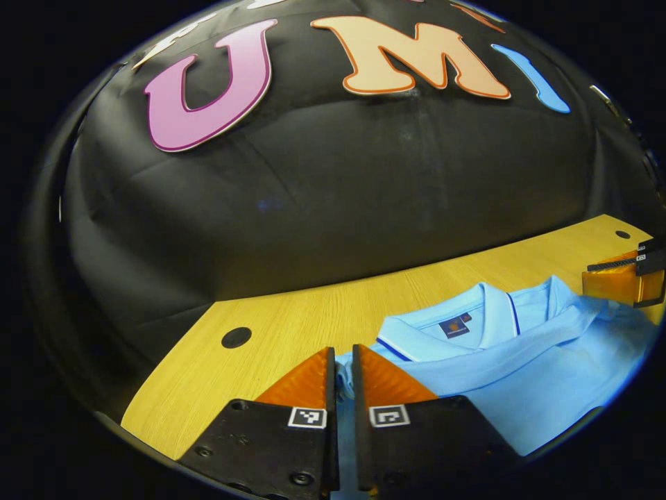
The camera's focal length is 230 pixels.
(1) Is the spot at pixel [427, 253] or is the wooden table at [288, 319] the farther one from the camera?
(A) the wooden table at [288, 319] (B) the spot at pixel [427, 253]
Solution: B
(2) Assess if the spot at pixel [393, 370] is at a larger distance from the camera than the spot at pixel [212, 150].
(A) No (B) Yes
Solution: A
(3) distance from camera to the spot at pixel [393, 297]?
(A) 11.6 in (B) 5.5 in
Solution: A
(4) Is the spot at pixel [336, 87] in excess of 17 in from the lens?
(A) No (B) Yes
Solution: A
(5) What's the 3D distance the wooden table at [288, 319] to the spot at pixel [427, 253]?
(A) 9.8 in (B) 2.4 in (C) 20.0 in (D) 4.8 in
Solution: A
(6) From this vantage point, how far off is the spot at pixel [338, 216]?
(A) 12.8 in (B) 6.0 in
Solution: A
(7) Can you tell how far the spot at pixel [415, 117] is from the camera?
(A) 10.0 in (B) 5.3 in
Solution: A
